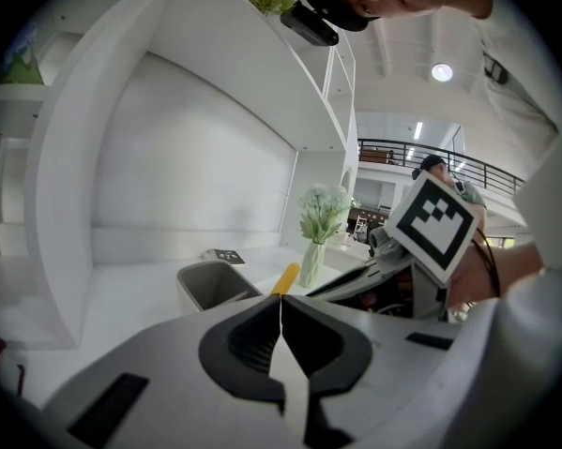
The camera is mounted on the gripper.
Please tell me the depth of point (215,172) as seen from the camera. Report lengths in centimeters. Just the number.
38.9
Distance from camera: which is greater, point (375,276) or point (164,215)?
point (164,215)
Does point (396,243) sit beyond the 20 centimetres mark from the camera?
Nope.
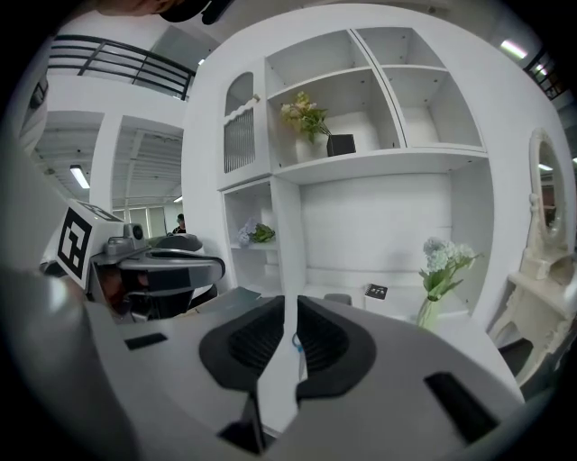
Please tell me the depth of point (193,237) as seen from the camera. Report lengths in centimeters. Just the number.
84.8
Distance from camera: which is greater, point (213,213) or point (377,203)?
point (213,213)
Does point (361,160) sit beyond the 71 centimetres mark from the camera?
Nope.
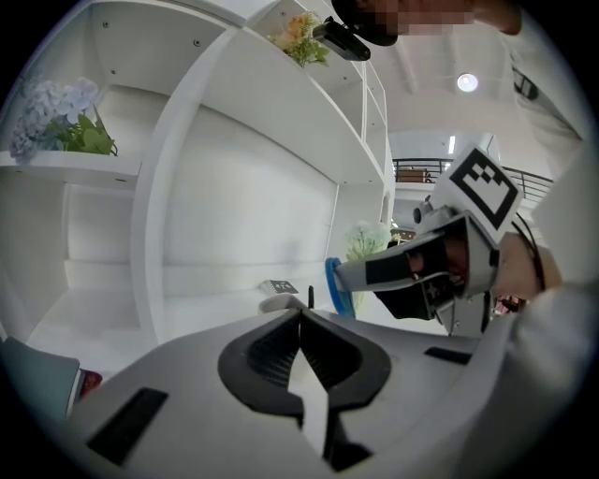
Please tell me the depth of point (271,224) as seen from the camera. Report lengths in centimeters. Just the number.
49.1
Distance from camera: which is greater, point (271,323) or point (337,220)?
point (337,220)
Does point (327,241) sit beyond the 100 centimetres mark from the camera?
Nope.
